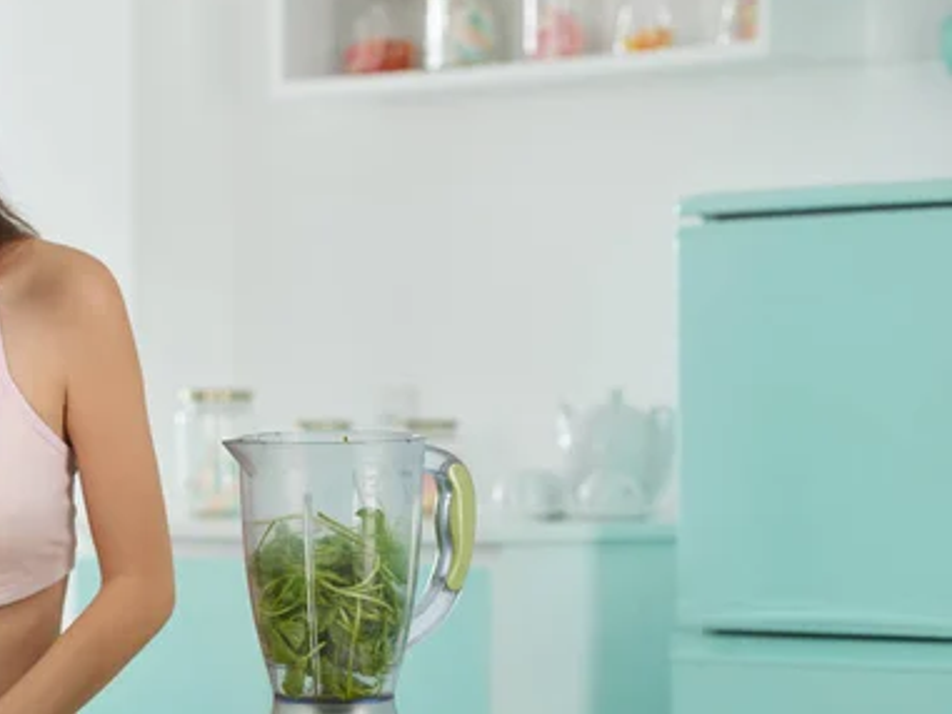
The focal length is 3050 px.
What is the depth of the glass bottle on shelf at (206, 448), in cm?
517.3
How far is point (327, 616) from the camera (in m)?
2.407
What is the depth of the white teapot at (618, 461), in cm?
479.8
